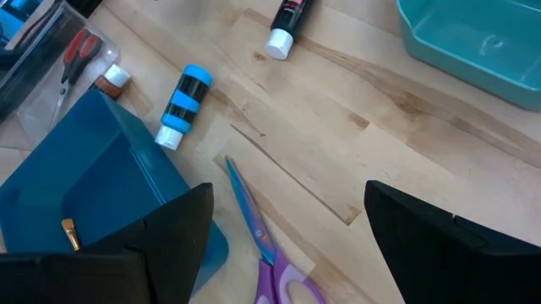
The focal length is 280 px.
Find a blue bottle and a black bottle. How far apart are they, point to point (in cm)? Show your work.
Blue bottle: at (183, 106), depth ≈ 31.2 cm
Black bottle: at (292, 13), depth ≈ 29.3 cm
Offset across the image ≈ 15.5 cm
Depth offset = 31.2 − 29.3 = 1.9 cm
Distance = √(offset across the image² + depth offset²) = √(15.5² + 1.9²) = 15.6 cm
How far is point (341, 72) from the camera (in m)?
0.283
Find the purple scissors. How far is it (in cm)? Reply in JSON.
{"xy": [279, 273], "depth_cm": 23.8}
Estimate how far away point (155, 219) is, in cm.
7.2
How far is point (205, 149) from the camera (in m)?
0.318
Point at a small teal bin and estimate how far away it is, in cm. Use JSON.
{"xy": [474, 37], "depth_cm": 24.3}
